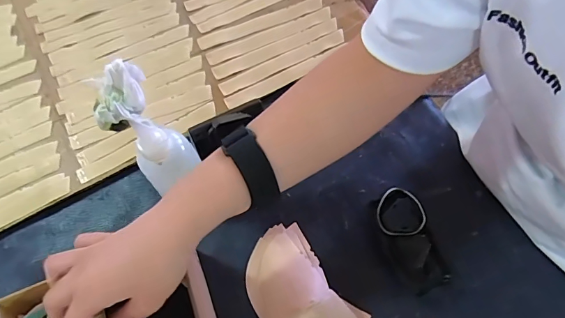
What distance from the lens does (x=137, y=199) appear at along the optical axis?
0.470 m

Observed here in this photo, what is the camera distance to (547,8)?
0.672ft

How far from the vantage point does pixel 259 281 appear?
41.7 cm

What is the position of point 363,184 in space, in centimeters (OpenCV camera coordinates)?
(9.7, 3.0, 46.7)

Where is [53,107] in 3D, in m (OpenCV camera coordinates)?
(-0.287, -0.064, 0.491)

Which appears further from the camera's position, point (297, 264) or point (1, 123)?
point (1, 123)

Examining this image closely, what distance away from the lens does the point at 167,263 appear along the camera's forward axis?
28.5cm

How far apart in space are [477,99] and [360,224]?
7.97 inches

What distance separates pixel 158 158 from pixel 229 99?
0.157 metres

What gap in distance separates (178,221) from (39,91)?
343mm

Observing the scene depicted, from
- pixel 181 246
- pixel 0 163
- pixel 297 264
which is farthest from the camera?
pixel 0 163

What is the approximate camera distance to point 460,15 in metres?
0.253

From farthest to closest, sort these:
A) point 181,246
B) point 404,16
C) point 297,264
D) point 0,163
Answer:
1. point 0,163
2. point 297,264
3. point 181,246
4. point 404,16

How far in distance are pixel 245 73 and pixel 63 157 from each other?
243mm

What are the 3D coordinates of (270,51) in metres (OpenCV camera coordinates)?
(-0.015, -0.142, 0.519)

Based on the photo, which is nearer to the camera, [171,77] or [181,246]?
[181,246]

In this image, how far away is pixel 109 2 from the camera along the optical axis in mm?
551

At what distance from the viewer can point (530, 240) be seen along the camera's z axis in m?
0.436

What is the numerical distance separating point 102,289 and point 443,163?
0.388m

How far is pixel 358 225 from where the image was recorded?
1.493 ft

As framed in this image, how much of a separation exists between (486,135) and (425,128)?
0.077 m

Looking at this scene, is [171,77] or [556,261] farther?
[171,77]

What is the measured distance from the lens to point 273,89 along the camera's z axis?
19.78 inches
